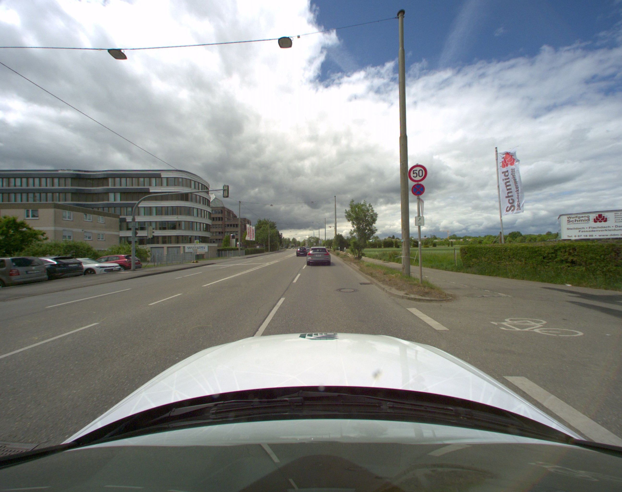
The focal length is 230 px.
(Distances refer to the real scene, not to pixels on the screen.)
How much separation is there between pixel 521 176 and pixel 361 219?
9794mm

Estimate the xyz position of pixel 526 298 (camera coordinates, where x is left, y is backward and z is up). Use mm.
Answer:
(-6499, -7150, -1638)

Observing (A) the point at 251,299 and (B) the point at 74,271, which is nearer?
(A) the point at 251,299

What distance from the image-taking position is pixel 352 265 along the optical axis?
53.6 feet

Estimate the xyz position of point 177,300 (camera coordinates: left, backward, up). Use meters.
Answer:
(4.03, -6.80, -1.62)

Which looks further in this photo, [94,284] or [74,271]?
[74,271]

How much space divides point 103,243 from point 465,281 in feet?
170

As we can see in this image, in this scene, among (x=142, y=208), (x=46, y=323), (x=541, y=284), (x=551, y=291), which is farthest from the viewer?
(x=142, y=208)

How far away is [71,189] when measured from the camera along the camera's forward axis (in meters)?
54.2

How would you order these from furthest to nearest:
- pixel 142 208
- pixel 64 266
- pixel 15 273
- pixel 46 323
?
pixel 142 208 > pixel 64 266 > pixel 15 273 > pixel 46 323

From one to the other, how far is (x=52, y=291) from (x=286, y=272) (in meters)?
10.4

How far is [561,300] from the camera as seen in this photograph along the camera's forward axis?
687cm

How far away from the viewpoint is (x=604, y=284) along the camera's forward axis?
874 centimetres

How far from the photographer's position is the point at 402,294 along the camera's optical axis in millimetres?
6873

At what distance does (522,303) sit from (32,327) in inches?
461

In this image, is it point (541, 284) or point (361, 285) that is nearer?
point (361, 285)

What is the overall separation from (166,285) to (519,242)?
19557mm

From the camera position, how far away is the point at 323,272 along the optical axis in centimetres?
1343

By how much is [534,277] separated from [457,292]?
644 cm

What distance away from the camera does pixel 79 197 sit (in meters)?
54.7

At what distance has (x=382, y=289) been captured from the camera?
7.86 metres

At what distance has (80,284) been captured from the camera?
38.9 feet

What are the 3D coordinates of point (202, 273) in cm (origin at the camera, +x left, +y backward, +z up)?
(732, -1506, -187)
